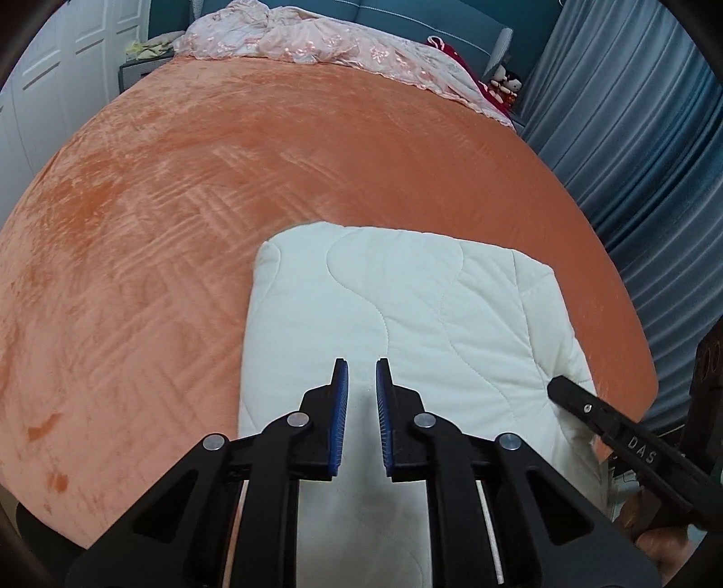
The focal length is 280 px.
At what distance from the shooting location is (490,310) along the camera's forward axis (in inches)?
7.26

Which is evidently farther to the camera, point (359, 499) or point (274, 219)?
point (274, 219)

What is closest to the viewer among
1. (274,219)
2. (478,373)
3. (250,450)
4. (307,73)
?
(250,450)

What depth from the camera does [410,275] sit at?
19.1cm

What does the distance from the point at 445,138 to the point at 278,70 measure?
63.0 cm

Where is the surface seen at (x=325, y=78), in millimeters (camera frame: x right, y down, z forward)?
(-122, -738, 738)

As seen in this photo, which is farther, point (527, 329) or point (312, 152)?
point (312, 152)

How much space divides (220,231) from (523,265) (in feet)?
1.096

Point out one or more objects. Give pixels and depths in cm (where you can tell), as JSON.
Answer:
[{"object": "pink embroidered cover", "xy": [316, 45]}, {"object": "bedside table", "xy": [136, 73]}, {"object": "orange bed", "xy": [226, 181], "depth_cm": 35.9}, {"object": "white quilted garment", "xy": [407, 317], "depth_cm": 17.3}]

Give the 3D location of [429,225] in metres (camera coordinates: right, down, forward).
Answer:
(0.108, -0.109, 0.422)

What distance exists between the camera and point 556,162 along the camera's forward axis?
126.5cm

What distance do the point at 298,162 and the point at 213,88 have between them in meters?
0.482

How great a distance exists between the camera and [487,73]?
1262mm

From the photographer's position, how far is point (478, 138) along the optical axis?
30.84 inches

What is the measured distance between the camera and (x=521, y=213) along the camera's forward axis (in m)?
0.569

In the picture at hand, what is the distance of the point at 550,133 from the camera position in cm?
125.3

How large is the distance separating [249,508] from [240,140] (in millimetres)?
542

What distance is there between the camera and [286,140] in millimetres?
453
